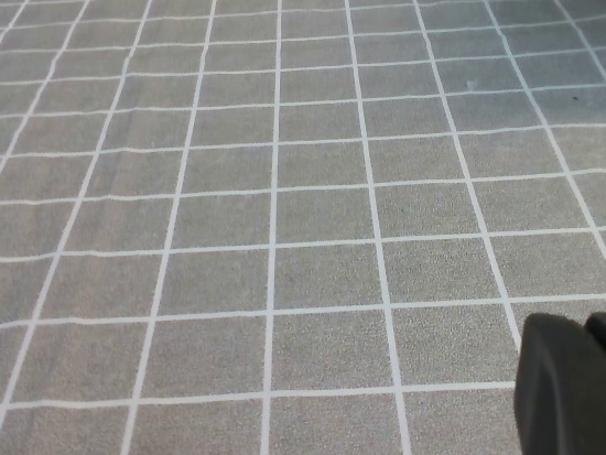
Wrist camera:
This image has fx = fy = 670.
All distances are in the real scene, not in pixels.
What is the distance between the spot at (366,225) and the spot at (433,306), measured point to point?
About 0.057 m
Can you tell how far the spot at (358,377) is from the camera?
About 0.254 m
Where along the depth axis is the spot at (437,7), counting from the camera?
About 0.471 m
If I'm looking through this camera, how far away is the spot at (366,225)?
About 0.314 m
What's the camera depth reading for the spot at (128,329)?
About 0.280 m
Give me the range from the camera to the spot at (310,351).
About 0.264 m
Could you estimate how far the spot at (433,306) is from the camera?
About 0.276 m
